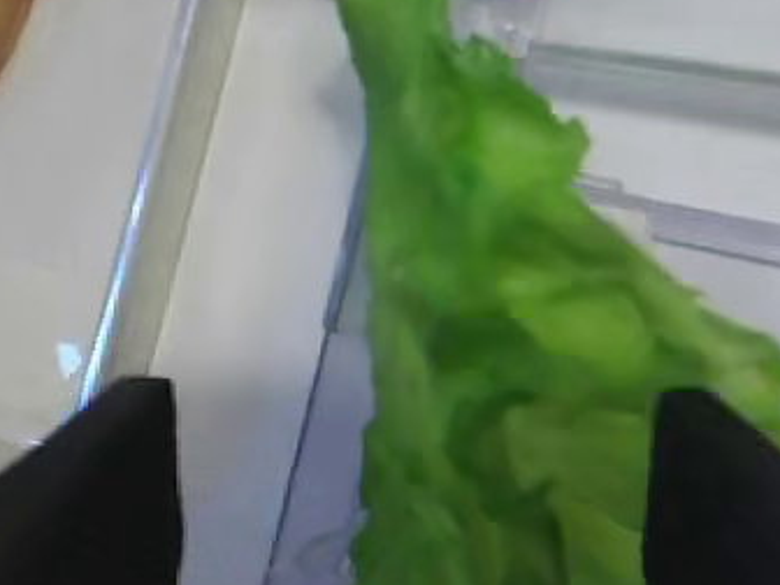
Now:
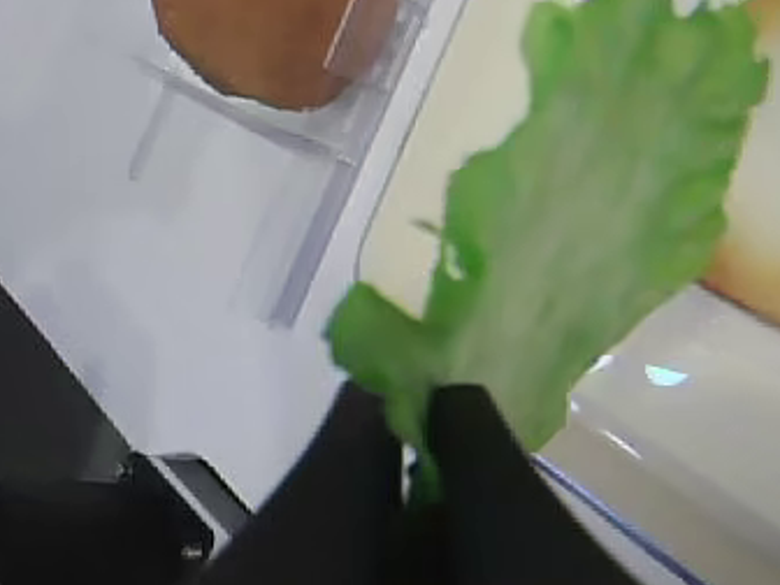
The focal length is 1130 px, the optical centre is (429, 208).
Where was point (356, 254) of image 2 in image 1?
out of view
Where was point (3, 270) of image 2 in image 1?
out of view
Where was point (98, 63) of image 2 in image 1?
out of view
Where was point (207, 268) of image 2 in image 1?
out of view
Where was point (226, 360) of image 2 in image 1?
out of view
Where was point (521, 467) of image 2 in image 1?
on the gripper
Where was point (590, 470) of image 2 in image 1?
out of view
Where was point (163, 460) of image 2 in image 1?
out of view
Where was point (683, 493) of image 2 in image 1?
out of view
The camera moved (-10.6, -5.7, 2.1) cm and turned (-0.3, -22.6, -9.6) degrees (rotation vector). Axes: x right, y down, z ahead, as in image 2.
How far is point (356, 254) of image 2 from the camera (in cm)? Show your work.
Match in image 1: out of view, so can't triangulate
Depth by eye ≈ 42.6 cm
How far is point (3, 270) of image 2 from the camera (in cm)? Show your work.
Match in image 1: out of view, so can't triangulate
Depth by eye ≈ 64.7 cm
